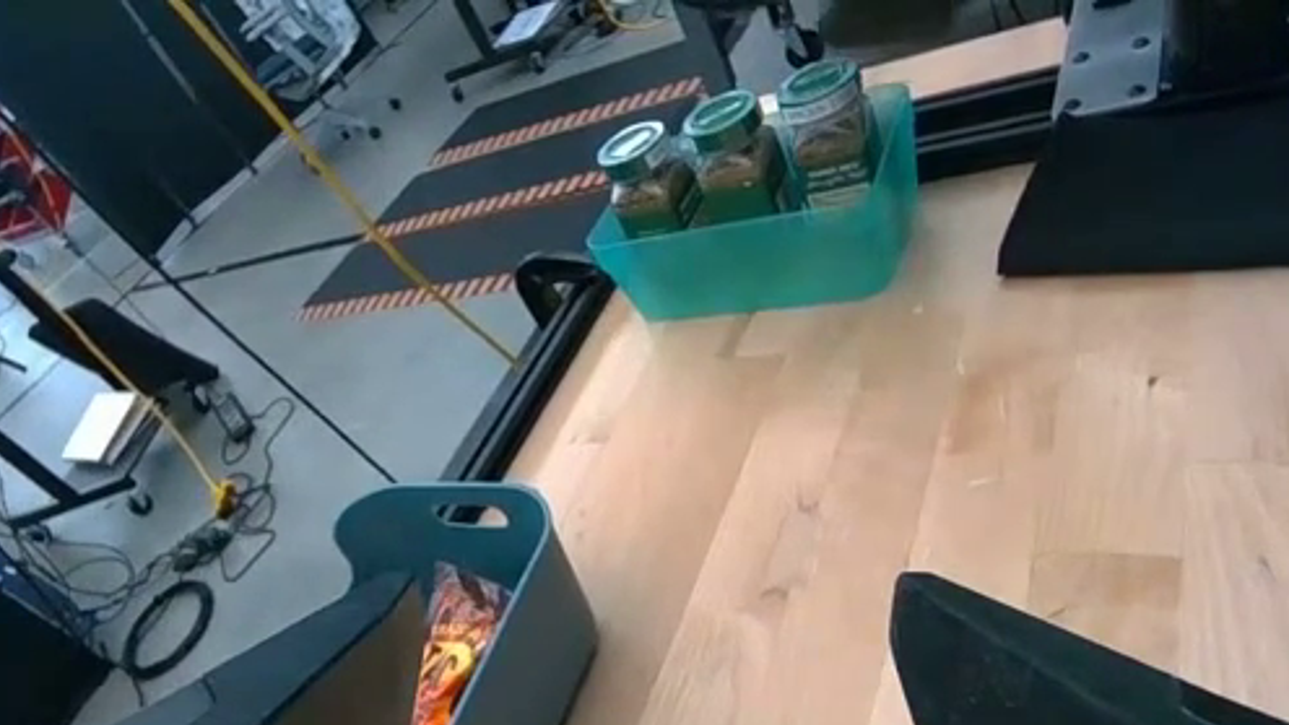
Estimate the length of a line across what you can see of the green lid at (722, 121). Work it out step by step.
Real size: about 4.4 cm
Endpoints: (683, 126), (761, 117)
Size in the image = sqrt((761 - 683)^2 + (126 - 117)^2) = 79 px
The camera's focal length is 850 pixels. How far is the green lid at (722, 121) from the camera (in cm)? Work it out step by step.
Depth = focal length * real size / size in the image = 850 * 4.4 / 79 = 47.3 cm
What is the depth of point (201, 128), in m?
5.471
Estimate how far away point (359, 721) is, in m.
0.084
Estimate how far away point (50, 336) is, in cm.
289.8
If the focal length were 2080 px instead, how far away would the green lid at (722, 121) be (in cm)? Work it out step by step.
Depth = focal length * real size / size in the image = 2080 * 4.4 / 79 = 115.8 cm
